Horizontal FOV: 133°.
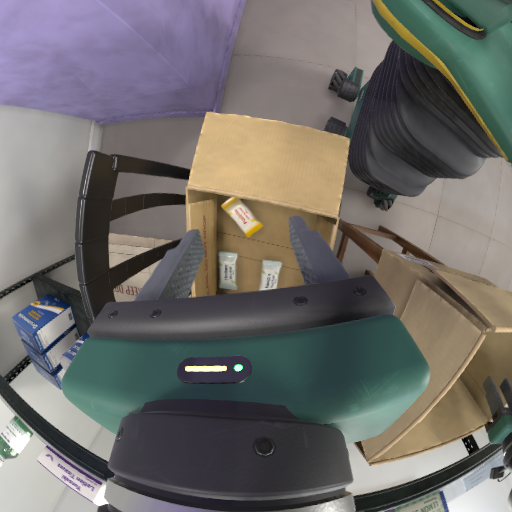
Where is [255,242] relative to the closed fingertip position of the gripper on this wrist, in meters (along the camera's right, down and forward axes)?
(0.008, -0.022, 0.451)

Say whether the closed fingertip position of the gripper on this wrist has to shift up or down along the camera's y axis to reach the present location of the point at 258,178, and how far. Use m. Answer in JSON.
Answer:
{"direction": "up", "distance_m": 0.127}

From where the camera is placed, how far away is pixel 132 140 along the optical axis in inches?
38.58

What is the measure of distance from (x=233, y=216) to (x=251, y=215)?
0.05 m

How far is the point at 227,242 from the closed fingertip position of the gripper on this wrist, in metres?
0.47

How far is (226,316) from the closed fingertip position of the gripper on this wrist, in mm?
123

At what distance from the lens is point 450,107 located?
0.22 metres

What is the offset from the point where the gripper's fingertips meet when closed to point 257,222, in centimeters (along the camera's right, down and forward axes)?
(1.3, -7.5, 41.7)

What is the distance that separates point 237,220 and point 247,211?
37mm

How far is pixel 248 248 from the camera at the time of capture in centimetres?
64.3

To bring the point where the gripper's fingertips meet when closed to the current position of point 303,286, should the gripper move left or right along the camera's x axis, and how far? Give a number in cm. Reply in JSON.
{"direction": "right", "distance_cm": 2.6}

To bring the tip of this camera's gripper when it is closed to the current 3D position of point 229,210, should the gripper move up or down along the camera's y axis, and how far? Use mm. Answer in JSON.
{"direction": "up", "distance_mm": 107}

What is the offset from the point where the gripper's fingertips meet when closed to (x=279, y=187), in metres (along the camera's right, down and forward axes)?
(0.053, -0.110, 0.211)

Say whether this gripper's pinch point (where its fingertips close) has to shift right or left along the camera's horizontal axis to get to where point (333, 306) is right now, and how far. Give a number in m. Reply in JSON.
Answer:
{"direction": "right", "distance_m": 0.033}

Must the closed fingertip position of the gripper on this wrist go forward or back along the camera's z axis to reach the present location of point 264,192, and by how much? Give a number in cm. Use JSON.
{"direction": "forward", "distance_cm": 21.4}

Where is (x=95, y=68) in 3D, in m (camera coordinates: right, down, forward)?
(-0.457, -0.534, 0.342)

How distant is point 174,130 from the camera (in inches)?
37.61

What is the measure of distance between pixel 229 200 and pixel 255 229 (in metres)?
0.11

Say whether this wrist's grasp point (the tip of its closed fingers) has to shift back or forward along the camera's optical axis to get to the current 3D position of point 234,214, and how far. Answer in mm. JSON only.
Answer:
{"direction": "forward", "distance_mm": 409}

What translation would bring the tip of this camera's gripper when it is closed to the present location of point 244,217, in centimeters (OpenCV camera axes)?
(-2.2, -8.8, 41.0)
